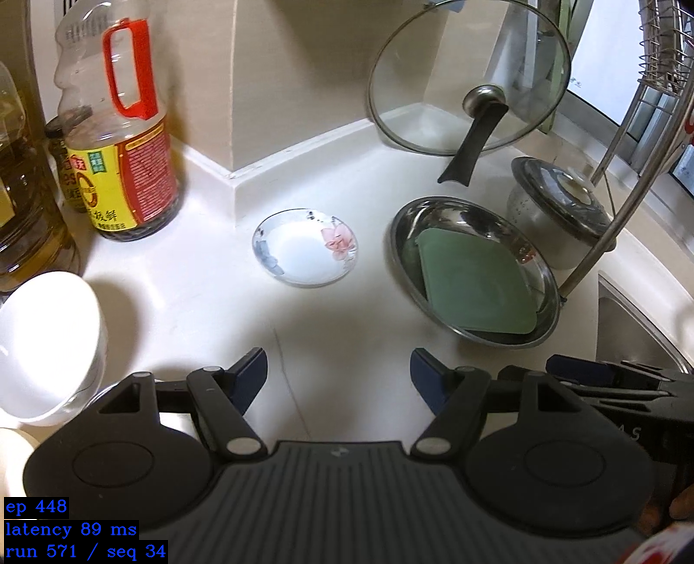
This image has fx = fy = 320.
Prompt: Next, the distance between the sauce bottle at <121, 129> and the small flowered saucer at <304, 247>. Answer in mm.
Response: approximately 217 millimeters

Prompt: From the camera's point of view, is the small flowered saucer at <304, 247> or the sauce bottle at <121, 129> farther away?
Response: the small flowered saucer

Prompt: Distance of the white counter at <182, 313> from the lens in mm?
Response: approximately 260 millimeters

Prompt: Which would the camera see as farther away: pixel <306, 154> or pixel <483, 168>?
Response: pixel <483, 168>

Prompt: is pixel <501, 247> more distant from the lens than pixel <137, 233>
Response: yes

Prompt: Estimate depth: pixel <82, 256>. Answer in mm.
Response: approximately 273 millimeters

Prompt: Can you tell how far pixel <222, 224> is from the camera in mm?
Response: approximately 334 millimeters

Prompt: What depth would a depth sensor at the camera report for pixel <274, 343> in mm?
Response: approximately 259 millimeters

